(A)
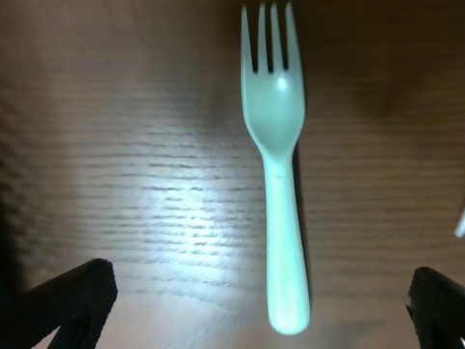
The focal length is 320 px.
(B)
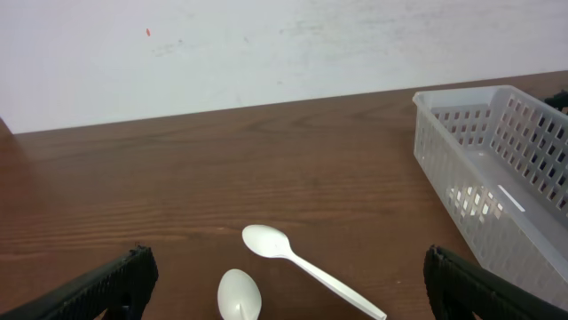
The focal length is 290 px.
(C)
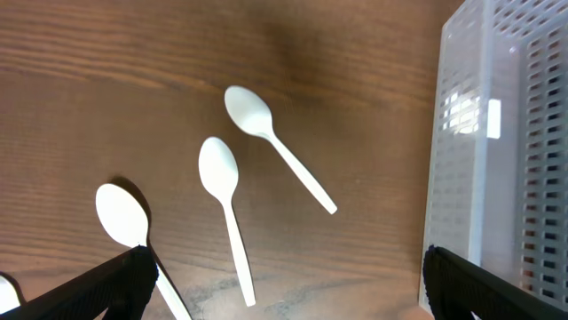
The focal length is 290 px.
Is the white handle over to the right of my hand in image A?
Yep.

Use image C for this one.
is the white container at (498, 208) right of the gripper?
Yep.

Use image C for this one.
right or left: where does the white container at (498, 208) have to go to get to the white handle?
Left.

